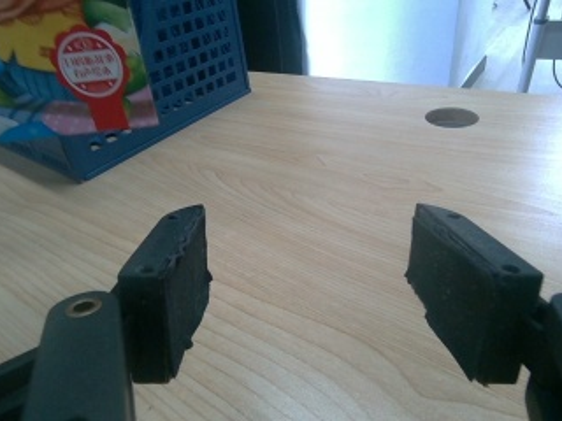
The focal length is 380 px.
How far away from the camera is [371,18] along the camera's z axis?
65.39 inches

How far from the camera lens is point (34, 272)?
268mm

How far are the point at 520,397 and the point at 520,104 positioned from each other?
33.1 cm

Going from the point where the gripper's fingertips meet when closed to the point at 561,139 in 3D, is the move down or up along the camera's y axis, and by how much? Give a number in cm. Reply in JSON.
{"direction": "up", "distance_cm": 6.8}

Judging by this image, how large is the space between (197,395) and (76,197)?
0.245 metres

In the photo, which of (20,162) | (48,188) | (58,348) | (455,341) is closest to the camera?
(58,348)

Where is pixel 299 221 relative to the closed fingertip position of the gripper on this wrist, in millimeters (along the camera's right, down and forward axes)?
(6, 2, 166)

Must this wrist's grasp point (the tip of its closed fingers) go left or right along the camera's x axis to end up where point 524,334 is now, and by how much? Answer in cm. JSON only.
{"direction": "right", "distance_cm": 3.8}

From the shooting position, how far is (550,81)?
6.198 feet

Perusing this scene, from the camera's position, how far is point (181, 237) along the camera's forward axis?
0.270 ft

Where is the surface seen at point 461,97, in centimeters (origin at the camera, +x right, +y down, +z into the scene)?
(20.0, -12.6, 42.5)

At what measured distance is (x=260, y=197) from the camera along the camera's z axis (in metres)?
0.311

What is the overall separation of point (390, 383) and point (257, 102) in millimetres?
391

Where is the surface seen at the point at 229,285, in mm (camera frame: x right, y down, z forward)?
(-32, 46, 236)

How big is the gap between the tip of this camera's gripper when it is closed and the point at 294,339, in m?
0.106

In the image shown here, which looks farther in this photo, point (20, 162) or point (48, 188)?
point (20, 162)

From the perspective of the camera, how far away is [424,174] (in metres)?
0.309

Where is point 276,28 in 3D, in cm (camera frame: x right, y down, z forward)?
(-1.7, -70.8, 148.1)

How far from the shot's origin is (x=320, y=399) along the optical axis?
0.567ft

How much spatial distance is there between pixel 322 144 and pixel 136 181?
0.181 meters

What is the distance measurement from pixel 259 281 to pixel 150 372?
0.165 meters

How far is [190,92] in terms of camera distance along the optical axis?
0.443 m

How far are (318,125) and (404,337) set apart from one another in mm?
269

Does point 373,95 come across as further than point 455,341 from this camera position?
Yes

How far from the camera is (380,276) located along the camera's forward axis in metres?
0.228

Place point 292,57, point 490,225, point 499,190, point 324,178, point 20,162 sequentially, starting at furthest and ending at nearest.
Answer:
point 292,57 → point 20,162 → point 324,178 → point 499,190 → point 490,225

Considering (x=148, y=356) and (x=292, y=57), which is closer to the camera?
(x=148, y=356)
